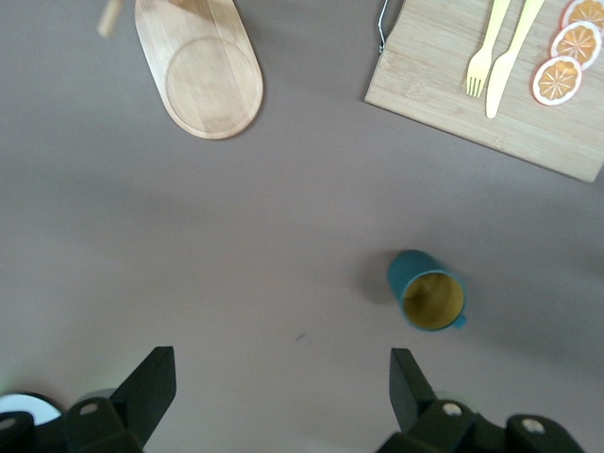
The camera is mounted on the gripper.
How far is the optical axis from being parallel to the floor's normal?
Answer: 13 deg
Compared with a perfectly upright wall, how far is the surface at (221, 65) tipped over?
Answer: 90 deg
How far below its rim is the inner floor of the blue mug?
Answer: 3.4 inches
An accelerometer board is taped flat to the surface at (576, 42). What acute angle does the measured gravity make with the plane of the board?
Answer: 89 deg
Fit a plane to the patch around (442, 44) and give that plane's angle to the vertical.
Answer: 90 deg
